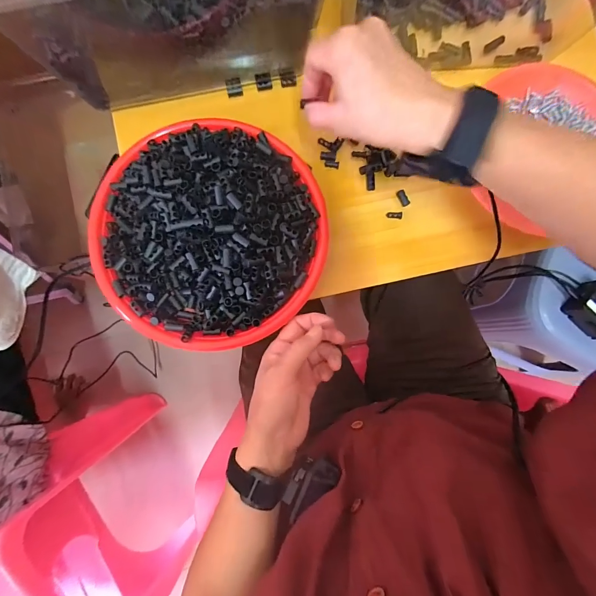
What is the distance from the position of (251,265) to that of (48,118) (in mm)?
584

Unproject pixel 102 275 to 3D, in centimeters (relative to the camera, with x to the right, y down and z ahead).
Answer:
(-20.0, -2.3, 33.4)

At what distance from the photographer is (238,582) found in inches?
11.15

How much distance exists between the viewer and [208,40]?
30.6cm

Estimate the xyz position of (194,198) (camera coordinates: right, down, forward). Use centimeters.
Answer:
(-10.1, -9.6, 31.6)

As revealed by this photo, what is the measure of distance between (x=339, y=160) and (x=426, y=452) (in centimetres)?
31.6

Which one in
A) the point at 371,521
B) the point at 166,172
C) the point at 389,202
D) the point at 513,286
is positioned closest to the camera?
the point at 371,521

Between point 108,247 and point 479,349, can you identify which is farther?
point 479,349

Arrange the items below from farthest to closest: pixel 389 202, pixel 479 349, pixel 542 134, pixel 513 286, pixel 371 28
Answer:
pixel 513 286 → pixel 479 349 → pixel 389 202 → pixel 371 28 → pixel 542 134

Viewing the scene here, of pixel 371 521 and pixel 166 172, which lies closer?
pixel 371 521

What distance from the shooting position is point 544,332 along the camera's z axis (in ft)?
1.890

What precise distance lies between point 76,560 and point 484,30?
0.953m

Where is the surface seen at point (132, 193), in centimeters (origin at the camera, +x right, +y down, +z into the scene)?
(-16.6, -10.5, 32.8)

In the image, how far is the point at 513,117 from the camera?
210 mm

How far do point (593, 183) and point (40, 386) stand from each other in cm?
83.5

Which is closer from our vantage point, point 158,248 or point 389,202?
point 158,248

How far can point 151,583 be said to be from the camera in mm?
553

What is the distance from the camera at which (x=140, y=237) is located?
31.9 centimetres

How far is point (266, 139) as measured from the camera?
0.344 metres

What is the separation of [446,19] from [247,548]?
0.604 meters

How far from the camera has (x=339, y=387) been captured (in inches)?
19.84

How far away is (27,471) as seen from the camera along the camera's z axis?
0.456 m

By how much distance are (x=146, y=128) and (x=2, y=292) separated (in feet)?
0.829
